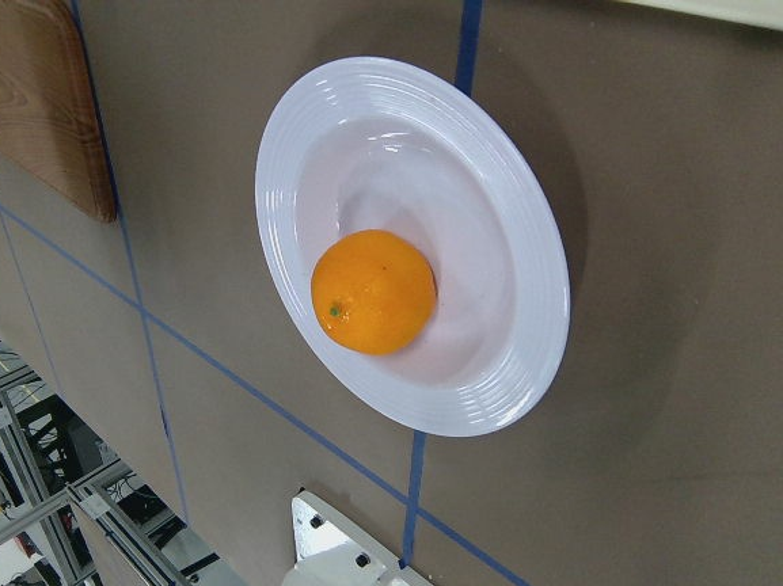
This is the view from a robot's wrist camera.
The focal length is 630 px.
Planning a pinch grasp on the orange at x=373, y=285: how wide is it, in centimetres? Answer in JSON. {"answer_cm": 7.1}
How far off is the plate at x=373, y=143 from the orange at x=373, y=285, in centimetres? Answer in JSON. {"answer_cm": 7.7}
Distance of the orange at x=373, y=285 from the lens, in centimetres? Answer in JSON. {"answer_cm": 34.0}
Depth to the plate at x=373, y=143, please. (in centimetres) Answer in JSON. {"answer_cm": 34.0}
